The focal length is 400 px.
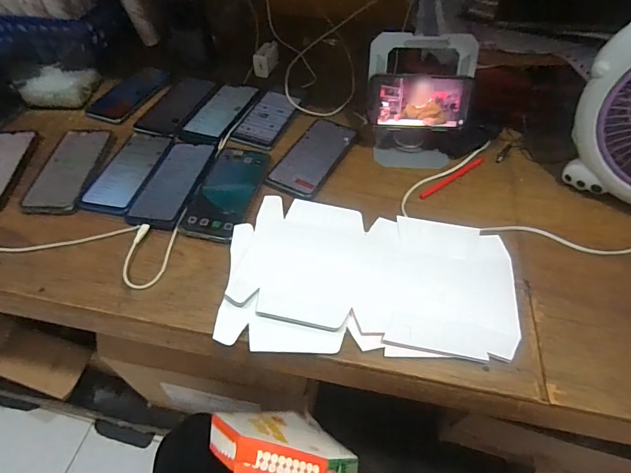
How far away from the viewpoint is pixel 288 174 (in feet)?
1.935

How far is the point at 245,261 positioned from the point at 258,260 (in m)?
0.015

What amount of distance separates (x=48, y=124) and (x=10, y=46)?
0.728 feet

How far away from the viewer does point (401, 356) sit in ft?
1.376

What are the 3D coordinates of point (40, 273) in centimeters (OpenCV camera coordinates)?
(-33.9, 4.6, 49.4)

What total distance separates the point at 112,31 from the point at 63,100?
0.648 feet

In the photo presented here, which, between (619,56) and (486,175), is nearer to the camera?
(619,56)

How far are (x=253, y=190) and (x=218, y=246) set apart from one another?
10.2 centimetres

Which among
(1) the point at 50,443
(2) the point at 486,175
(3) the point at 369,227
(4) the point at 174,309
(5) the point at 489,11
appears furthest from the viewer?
(1) the point at 50,443

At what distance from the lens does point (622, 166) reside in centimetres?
51.9

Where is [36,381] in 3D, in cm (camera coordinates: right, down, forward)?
(-61.2, 31.8, 87.7)

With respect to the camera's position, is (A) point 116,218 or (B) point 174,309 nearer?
(B) point 174,309

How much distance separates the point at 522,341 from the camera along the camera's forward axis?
425mm

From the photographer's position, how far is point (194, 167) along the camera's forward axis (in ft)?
1.928

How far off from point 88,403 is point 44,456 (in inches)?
7.95

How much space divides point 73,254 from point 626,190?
728mm

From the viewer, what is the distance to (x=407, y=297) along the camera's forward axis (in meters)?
0.455

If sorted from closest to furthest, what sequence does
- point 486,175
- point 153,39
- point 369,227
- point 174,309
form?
point 174,309 < point 369,227 < point 486,175 < point 153,39

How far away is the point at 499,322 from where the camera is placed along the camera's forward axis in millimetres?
437

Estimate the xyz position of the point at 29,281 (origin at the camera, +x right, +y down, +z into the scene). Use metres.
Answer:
(-0.347, 0.055, 0.486)

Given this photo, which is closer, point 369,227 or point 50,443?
point 369,227

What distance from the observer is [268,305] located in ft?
1.495

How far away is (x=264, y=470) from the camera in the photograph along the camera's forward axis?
40.0 cm
